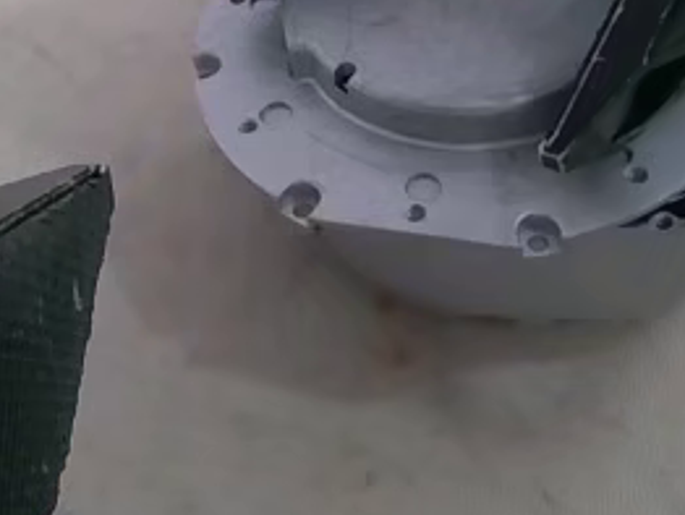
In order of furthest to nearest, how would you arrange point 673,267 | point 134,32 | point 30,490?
point 134,32 > point 673,267 > point 30,490

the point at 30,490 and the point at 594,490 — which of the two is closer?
the point at 30,490

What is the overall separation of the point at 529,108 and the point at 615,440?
0.055 m

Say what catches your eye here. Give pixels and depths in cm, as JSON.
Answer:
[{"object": "flat grey lid", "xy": [445, 6], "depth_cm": 16.1}, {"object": "motor housing", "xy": [521, 254], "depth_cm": 13.9}]

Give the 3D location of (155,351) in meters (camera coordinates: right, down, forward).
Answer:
(-0.031, 0.015, 0.177)

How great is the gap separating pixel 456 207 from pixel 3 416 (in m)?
0.079

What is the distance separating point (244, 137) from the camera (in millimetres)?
156

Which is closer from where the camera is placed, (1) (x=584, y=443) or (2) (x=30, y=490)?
(2) (x=30, y=490)

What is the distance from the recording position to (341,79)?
15.7cm

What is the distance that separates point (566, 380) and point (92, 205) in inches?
3.79

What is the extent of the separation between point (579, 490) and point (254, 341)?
57 millimetres

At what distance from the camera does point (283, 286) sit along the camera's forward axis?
183mm

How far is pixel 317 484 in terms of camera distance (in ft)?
0.534

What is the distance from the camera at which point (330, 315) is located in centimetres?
17.9

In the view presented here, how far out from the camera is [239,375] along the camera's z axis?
17.4 centimetres

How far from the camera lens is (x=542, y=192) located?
0.142 m

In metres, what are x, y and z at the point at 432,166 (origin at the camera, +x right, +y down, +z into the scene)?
(0.013, -0.013, 0.148)

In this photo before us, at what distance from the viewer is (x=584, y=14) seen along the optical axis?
15.4 centimetres
